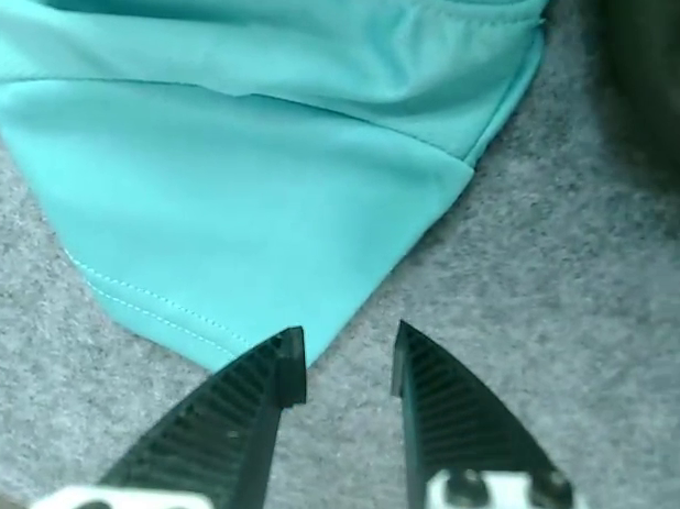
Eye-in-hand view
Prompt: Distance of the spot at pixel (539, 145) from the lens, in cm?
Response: I'd estimate 14.2 centimeters.

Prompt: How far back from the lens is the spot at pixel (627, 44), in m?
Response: Its depth is about 0.130 meters.

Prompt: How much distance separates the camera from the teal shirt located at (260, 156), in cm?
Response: I'd estimate 14.3 centimeters.

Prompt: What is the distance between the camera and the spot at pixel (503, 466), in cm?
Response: Estimated at 8.3 centimeters.

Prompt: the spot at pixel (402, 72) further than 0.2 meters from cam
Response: no

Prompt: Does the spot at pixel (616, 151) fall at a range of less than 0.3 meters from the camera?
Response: yes

